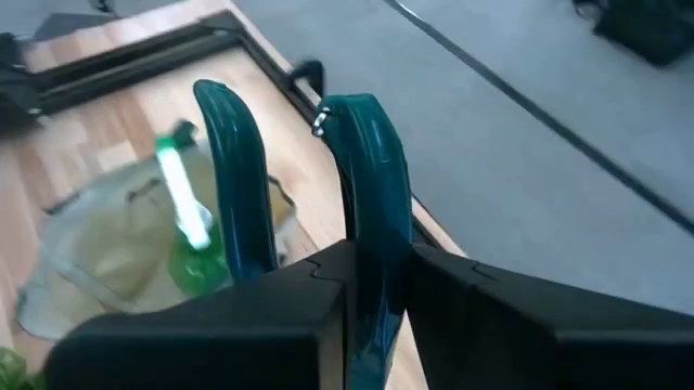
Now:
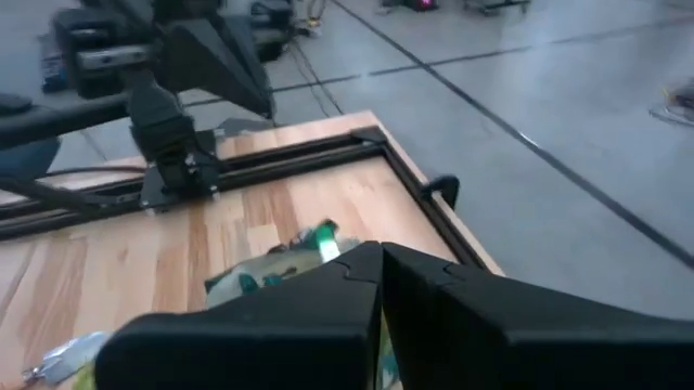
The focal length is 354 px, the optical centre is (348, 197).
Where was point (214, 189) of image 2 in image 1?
[35, 112]
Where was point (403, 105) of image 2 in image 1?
out of view
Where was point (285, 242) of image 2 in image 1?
[143, 158]
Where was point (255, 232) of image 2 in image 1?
[106, 154]
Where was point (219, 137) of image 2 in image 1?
[24, 42]
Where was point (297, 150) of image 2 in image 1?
[138, 49]
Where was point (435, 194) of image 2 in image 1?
[299, 82]
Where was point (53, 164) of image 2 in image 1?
out of view
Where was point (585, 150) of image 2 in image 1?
[459, 18]
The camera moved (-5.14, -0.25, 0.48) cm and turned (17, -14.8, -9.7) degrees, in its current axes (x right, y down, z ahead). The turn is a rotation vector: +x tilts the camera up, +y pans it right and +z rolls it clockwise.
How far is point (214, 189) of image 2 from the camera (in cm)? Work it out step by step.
Same point in image 1: (35, 112)
Lens distortion: small
With the camera's turn undone = (35, 112) rotated by (-17, 14.8, 9.7) degrees = (185, 189)
Parallax in x = 185 - 214 = -29 px
Pixels from centre = 185 - 348 = -163 px
Depth = (focal length * move right - pixels from centre * move ahead) / parallax = (354 * (-5.14) - (-163) * 0.48) / (-29) = (-1819.56 - (-78.24)) / (-29) = -1741.32 / (-29) = 60.0 cm
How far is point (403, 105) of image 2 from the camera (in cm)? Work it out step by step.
Same point in image 1: out of view, so can't triangulate
Estimated depth ≈ 270.7 cm
